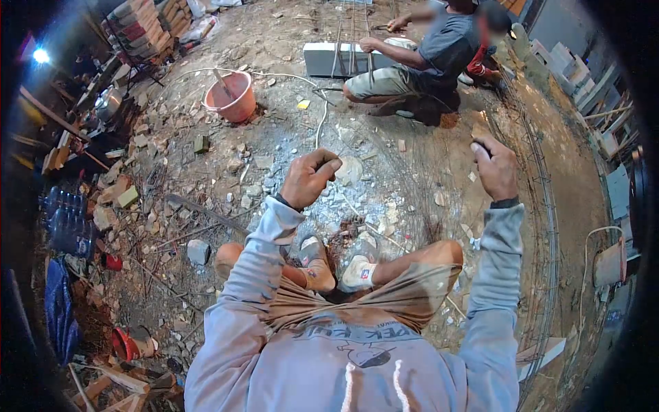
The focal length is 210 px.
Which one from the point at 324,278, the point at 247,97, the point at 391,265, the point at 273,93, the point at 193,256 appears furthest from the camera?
the point at 273,93

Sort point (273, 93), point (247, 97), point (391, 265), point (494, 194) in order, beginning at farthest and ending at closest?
1. point (273, 93)
2. point (247, 97)
3. point (391, 265)
4. point (494, 194)

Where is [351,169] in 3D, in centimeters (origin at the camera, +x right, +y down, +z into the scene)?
(12.5, -14.5, 95.9)

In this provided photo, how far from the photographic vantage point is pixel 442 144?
1040mm

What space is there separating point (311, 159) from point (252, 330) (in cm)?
28.1

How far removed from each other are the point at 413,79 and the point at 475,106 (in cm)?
70.5

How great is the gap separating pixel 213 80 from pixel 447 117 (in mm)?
1770

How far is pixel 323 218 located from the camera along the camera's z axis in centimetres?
89.3

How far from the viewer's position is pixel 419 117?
1094mm

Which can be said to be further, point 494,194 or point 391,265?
point 391,265

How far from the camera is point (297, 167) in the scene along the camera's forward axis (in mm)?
339

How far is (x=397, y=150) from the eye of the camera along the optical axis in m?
1.019

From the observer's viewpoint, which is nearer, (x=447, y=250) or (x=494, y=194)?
(x=494, y=194)

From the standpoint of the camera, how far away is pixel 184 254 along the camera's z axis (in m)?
0.823

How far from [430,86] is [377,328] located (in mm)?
1099

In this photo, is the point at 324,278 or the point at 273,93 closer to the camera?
the point at 324,278

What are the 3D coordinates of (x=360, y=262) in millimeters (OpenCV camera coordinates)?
(130, 222, 735)

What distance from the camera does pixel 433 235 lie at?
0.865 meters

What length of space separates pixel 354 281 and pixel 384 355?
1.699ft

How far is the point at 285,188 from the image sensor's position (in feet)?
1.117

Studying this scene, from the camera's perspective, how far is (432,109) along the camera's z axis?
110.1 centimetres

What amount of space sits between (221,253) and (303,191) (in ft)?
0.998

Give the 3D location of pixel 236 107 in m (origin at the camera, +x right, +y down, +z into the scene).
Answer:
(-0.452, -0.484, 0.958)
